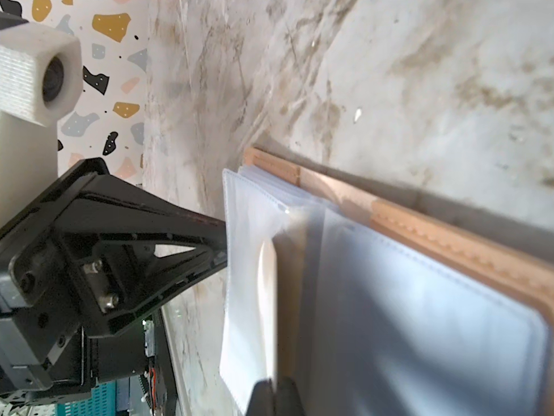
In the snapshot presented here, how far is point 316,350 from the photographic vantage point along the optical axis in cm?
12.5

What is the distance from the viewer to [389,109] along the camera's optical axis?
0.099 m

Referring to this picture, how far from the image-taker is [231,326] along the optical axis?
175 mm

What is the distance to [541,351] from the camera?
6.4 centimetres

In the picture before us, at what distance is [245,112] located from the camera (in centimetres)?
19.3

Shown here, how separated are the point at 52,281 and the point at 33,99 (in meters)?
0.070

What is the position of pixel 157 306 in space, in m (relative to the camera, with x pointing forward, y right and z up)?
(0.190, -0.058, -0.044)

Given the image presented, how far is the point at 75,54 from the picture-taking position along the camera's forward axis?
0.153 meters

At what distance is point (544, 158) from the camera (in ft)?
0.215

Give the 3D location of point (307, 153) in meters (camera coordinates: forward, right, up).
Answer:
(0.138, 0.011, 0.019)

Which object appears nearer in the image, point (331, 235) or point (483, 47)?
point (483, 47)

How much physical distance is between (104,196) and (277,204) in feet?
0.302

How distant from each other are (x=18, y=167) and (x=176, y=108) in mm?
203

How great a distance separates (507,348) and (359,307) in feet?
0.137

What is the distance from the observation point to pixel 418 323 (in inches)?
3.45

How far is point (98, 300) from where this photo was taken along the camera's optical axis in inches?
7.12

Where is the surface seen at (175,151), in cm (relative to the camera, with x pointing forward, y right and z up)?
(36.3, -9.7, 5.2)

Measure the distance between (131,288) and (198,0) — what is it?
0.647 feet

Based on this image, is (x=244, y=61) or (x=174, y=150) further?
(x=174, y=150)

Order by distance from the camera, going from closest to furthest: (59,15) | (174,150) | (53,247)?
(53,247), (174,150), (59,15)

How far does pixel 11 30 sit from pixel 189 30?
0.177m

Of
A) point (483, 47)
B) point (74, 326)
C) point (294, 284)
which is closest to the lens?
point (483, 47)

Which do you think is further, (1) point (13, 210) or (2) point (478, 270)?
(1) point (13, 210)
